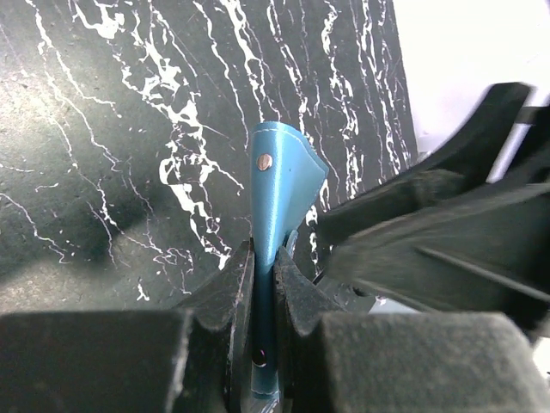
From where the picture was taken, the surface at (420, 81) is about 0.647 m away.
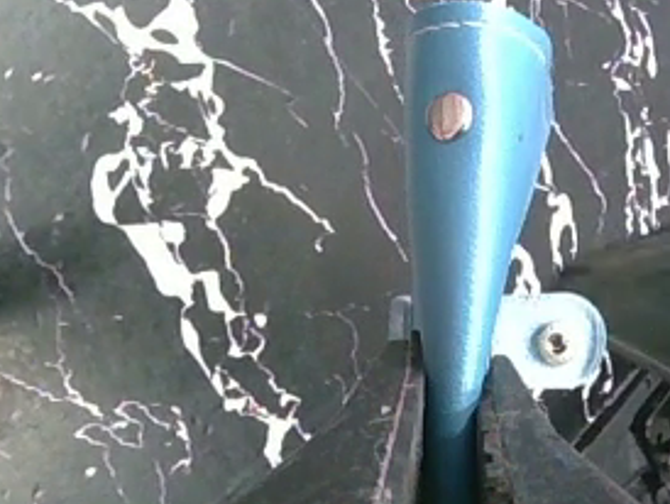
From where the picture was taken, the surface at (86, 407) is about 0.283 m away.
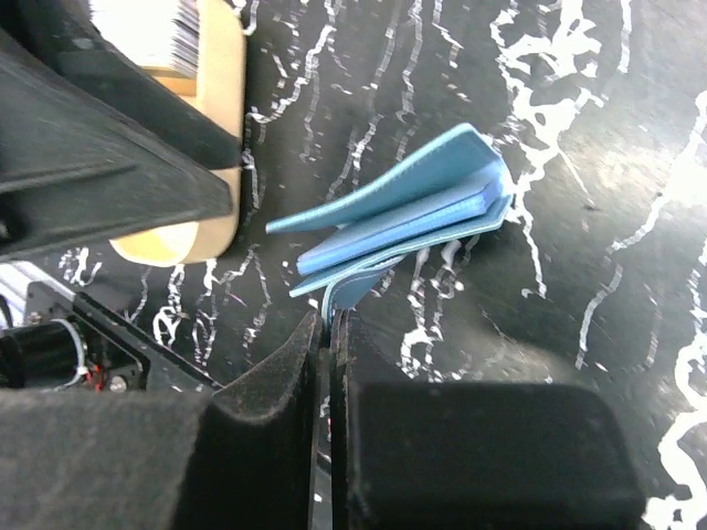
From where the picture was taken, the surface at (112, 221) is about 0.154 m away.
